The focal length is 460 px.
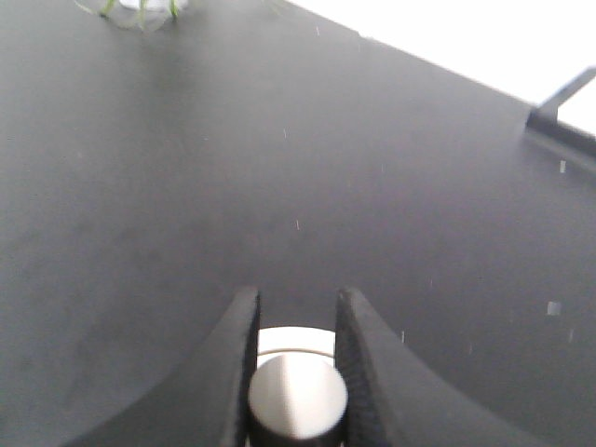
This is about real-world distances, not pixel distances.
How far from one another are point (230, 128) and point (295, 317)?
275mm

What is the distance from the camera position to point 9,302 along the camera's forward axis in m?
0.278

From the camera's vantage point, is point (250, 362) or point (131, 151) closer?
point (250, 362)

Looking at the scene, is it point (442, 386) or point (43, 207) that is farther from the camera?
point (43, 207)

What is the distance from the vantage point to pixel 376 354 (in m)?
0.086

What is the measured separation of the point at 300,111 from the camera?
0.550 meters

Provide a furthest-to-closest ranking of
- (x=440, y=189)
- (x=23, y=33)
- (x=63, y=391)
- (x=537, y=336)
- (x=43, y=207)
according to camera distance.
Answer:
(x=23, y=33), (x=440, y=189), (x=43, y=207), (x=537, y=336), (x=63, y=391)

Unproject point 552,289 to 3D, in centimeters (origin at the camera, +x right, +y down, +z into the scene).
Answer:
(17.4, 5.6, 31.8)

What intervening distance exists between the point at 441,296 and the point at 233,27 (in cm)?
72.4

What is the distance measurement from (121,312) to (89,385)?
0.160 ft

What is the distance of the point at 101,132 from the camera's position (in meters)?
0.469

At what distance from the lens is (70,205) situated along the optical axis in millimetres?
362

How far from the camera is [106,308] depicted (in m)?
0.277

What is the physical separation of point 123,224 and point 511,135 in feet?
1.407

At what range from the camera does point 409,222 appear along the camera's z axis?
0.373 m

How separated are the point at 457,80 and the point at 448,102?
10.1 cm

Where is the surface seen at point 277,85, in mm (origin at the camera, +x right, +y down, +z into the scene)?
(-28, -165, 621)

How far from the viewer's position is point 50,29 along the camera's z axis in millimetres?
782

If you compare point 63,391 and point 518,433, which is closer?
point 518,433

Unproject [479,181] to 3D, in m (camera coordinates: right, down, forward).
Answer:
(0.170, -0.025, 0.438)

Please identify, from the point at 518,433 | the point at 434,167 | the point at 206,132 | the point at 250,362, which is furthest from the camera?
the point at 206,132

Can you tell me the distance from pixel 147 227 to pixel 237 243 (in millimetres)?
70

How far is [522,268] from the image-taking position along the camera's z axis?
1.097 ft
